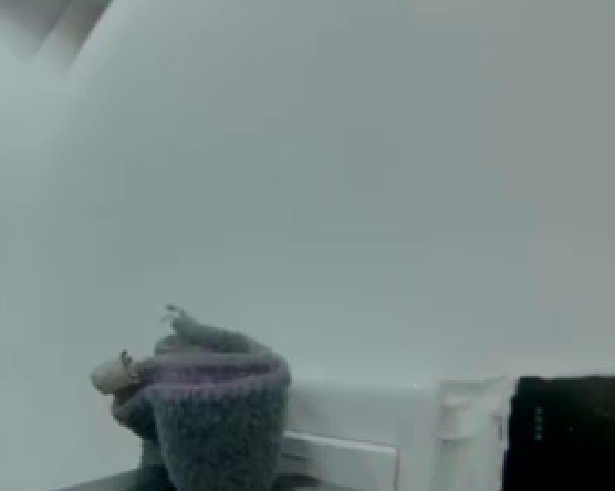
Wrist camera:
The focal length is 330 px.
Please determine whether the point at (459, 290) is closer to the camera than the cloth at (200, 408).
Nope.
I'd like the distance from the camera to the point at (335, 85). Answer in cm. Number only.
15.0
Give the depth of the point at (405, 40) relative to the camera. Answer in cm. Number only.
13.4
